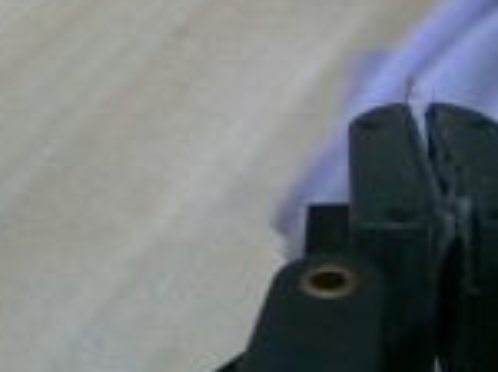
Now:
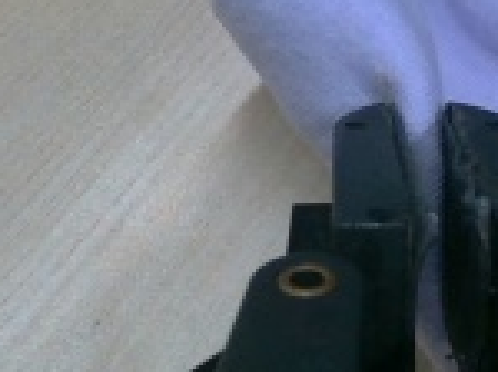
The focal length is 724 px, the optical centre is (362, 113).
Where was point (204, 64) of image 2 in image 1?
[218, 311]
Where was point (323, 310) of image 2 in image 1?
on the gripper
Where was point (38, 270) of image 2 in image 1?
out of view
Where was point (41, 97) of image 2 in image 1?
[41, 360]
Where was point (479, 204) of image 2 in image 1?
on the gripper
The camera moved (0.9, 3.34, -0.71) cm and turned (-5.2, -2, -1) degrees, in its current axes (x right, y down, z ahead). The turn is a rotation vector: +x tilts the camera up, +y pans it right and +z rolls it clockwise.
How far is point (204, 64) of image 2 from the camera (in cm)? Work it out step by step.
Same point in image 1: (218, 311)
Lens distortion: small
With the camera's turn undone = (218, 311) rotated by (5.2, 2, 1) degrees = (244, 239)
Shift in y = 239 - 64 = 175 px
Pixels from centre = 239 - 113 = 126 px
Depth = (focal length * move down - pixels from centre * move ahead) / shift = (724 * 3.34 - 126 * (-0.71)) / 175 = (2418.16 - (-89.46)) / 175 = 2507.62 / 175 = 14.3 cm
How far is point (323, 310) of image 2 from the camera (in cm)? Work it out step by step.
Same point in image 1: it moves with the camera, so can't triangulate
Depth by eye: about 6.4 cm
